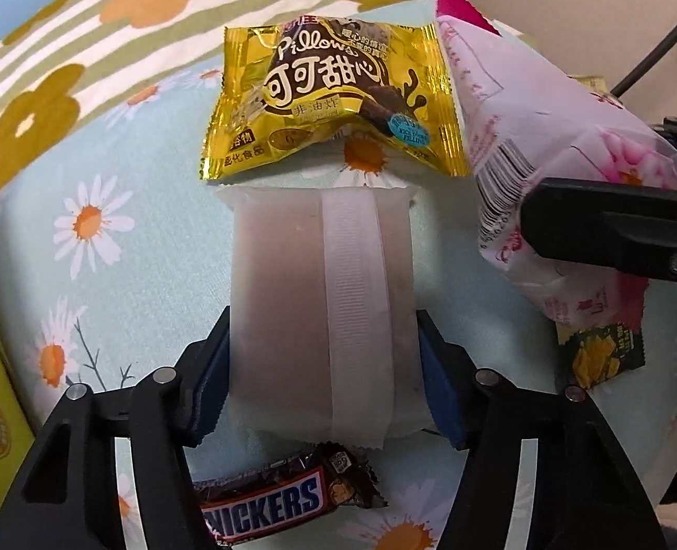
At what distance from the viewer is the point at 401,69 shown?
11.8cm

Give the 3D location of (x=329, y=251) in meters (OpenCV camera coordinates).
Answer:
(-0.003, -0.007, 0.100)

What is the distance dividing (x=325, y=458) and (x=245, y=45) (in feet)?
0.59

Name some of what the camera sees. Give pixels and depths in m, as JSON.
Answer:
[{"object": "gold cocoa packet", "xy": [332, 90], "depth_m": 0.102}, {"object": "daisy-print bedspread", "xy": [118, 205], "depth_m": 0.126}]

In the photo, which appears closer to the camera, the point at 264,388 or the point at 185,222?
the point at 264,388

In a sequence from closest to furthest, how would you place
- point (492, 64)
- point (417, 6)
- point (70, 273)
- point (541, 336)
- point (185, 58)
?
point (492, 64) → point (70, 273) → point (541, 336) → point (417, 6) → point (185, 58)

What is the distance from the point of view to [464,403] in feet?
0.23

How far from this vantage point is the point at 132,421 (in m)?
0.06

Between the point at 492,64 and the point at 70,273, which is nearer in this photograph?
the point at 492,64

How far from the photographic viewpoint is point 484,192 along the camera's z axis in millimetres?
73

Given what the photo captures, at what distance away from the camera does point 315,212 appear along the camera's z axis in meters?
0.10

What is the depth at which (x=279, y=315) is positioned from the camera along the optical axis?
0.315 feet

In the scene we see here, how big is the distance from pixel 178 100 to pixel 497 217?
17.3 cm

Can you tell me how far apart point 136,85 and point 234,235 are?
0.45 meters

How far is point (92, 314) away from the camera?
11.1 centimetres

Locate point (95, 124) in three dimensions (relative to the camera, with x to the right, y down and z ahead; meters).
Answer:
(-0.153, -0.088, 0.142)

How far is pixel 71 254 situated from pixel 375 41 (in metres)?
0.17

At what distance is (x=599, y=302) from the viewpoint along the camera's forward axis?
2.59 inches
